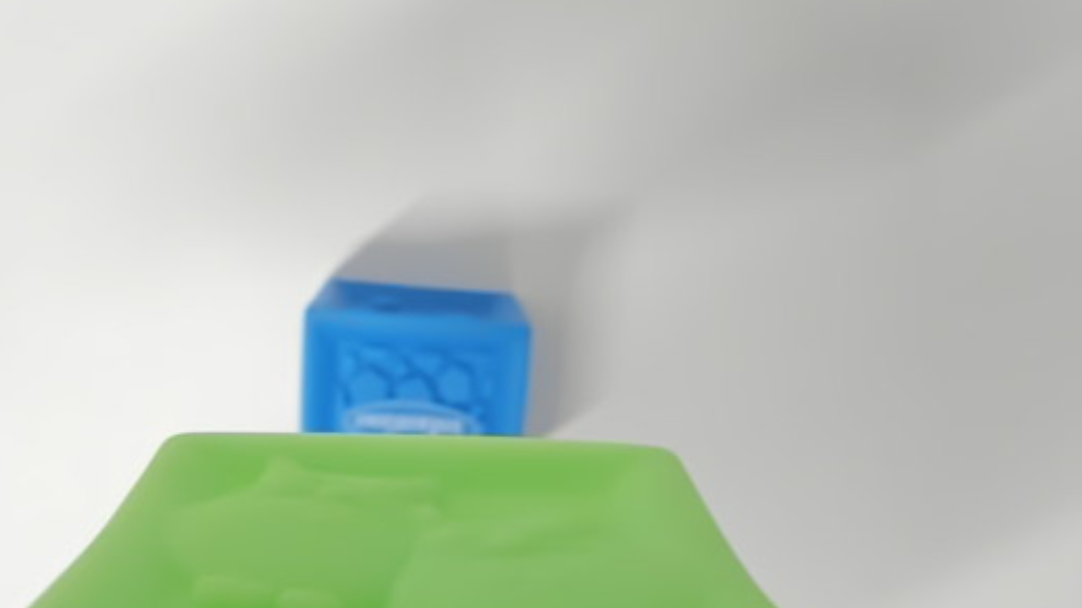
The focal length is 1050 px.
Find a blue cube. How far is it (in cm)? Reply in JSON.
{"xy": [406, 360], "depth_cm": 25.2}
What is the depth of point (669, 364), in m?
0.301
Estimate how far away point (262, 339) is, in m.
0.301
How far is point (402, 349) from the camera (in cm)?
25.1
